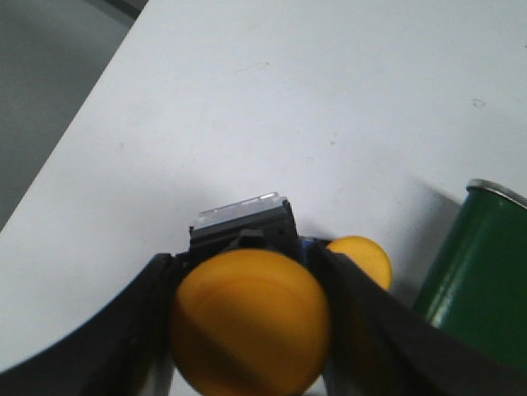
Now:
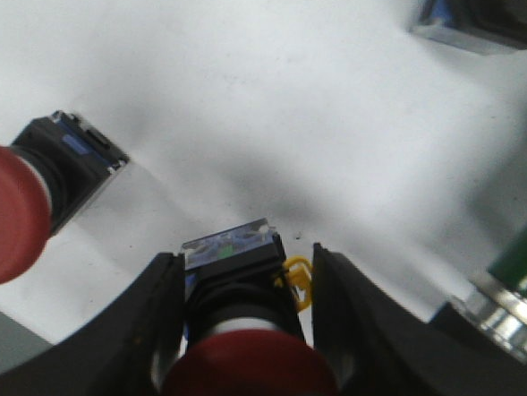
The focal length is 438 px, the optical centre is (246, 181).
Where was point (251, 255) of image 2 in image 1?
moved
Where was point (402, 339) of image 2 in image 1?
on the gripper
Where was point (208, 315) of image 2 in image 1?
moved
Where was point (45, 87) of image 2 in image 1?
hidden
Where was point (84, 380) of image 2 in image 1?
on the gripper
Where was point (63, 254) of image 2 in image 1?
out of view
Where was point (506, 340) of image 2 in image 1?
out of view
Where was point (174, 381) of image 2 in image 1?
on the gripper
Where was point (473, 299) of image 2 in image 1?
out of view
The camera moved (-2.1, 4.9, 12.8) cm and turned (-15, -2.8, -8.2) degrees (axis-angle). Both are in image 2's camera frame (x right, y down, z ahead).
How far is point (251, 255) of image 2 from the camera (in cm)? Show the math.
Match in image 1: it moved, so can't triangulate
Depth ≈ 13.9 cm
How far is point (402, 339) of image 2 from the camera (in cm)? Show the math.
Match in image 1: it moves with the camera, so can't triangulate
Depth ≈ 7.9 cm
